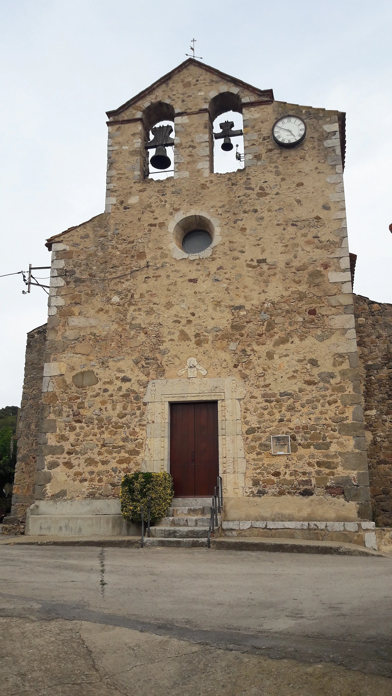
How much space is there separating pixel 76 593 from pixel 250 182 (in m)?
8.22

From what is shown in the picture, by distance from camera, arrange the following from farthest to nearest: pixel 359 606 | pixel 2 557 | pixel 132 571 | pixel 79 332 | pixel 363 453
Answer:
pixel 79 332 → pixel 363 453 → pixel 2 557 → pixel 132 571 → pixel 359 606

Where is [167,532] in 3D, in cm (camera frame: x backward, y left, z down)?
(-805, 43, 279)

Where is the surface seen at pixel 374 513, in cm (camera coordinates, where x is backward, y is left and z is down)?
(-941, -315, 293)

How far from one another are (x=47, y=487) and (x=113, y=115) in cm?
796

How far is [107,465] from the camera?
953 centimetres

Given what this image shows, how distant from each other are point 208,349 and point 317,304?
82.9 inches

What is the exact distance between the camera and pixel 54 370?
33.6ft

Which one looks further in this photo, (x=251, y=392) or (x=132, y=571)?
(x=251, y=392)

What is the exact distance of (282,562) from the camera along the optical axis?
654cm

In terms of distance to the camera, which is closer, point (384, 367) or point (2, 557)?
point (2, 557)

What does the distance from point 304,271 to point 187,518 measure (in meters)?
4.81

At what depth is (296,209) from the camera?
10125 millimetres

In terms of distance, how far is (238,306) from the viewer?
983 centimetres

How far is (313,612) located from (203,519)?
433 centimetres

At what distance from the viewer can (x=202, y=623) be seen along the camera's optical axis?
3.86 m

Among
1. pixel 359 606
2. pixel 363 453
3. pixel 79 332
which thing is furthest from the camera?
pixel 79 332

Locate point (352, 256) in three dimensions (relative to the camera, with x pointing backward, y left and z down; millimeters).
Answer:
(-10641, -3131, -1834)

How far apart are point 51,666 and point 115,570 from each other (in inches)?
111

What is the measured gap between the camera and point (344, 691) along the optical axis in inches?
107

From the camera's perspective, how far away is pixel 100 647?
3.38m

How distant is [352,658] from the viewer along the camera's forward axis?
3115 mm

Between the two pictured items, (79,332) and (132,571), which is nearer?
(132,571)
